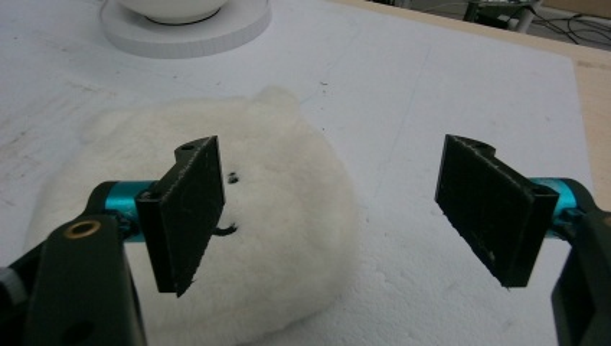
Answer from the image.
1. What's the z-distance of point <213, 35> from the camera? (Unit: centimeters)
27.6 centimeters
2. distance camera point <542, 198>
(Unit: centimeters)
7.1 centimeters
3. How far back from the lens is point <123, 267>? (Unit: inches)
2.2 inches
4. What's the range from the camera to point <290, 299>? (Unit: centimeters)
14.3 centimeters
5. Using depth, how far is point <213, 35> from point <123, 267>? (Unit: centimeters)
26.3 centimeters
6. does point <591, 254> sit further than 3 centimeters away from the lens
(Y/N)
Y
